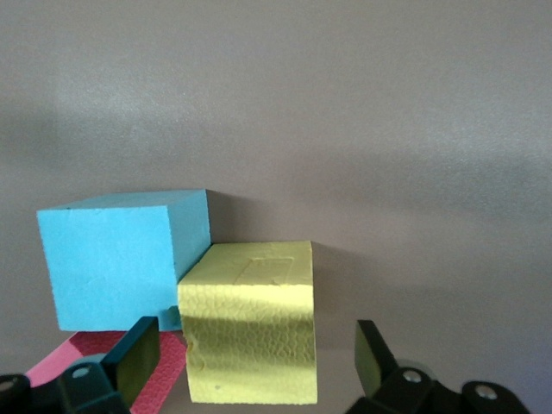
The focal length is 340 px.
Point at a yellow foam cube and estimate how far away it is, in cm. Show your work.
Pixel: (251, 323)
Edges: (182, 327), (314, 322)
Span in the image = sqrt((314 - 182)**2 + (327 - 322)**2) = 132 px
Physical span ~ 5.8 cm
Depth = focal length * physical span / span in the image = 340 * 5.8 / 132 = 14.9 cm
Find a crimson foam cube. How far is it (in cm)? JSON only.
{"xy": [165, 373], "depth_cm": 19.3}
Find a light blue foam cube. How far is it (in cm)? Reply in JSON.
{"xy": [122, 254], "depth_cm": 14.8}
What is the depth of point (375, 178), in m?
0.190
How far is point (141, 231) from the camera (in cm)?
14.5
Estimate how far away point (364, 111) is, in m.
0.183
